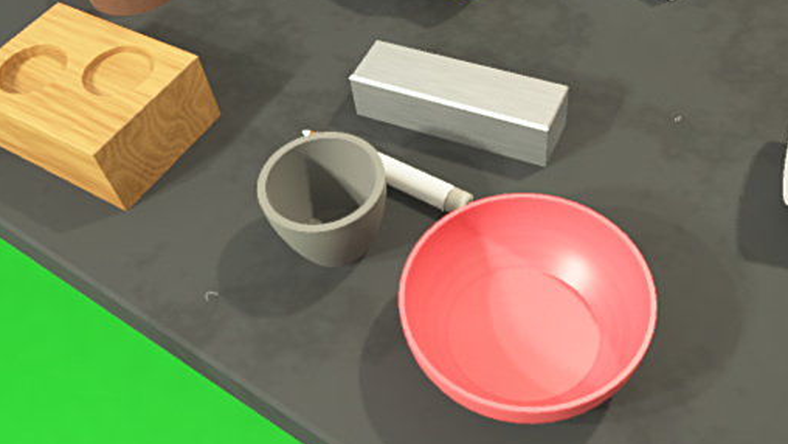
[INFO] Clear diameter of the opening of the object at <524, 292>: 3.2 inches
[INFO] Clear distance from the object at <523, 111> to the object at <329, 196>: 1.6 inches
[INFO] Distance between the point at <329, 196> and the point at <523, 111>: 3.4 inches
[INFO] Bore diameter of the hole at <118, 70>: 1.3 inches
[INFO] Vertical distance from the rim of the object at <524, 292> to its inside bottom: 1.1 inches
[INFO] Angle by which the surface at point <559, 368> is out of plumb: 90 degrees
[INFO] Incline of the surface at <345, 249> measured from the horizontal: 75 degrees
